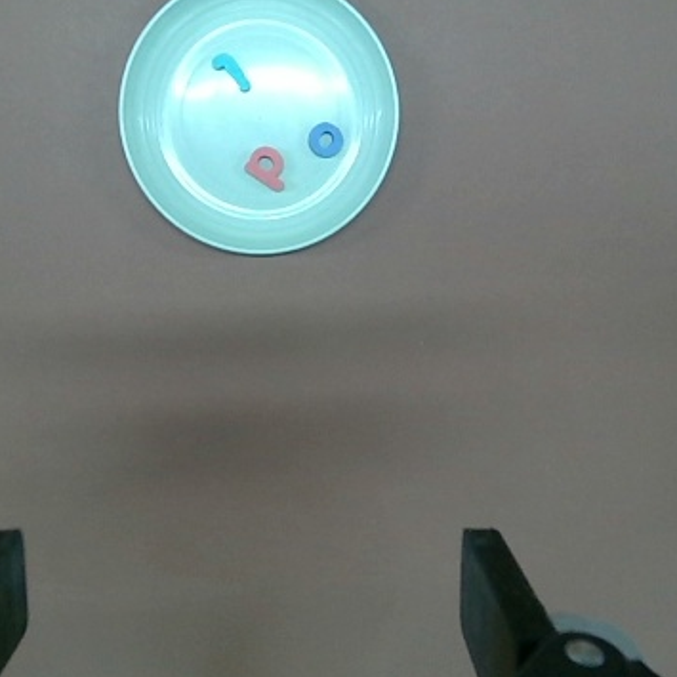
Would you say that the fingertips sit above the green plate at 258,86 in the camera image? No.
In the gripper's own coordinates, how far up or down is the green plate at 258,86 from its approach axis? The gripper should go 15.9 cm up.
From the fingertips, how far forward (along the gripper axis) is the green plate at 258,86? Around 39.0 cm to go.
